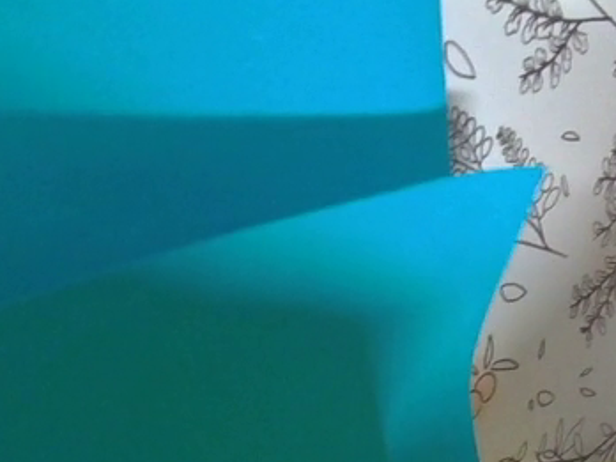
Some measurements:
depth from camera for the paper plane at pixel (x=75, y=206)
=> Approximately 61 mm
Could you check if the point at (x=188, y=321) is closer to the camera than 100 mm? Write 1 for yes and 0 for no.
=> 1
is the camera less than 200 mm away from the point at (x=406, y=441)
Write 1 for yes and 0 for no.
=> 1
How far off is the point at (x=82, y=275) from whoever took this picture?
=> Approximately 62 mm
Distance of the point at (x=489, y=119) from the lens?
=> Approximately 97 mm
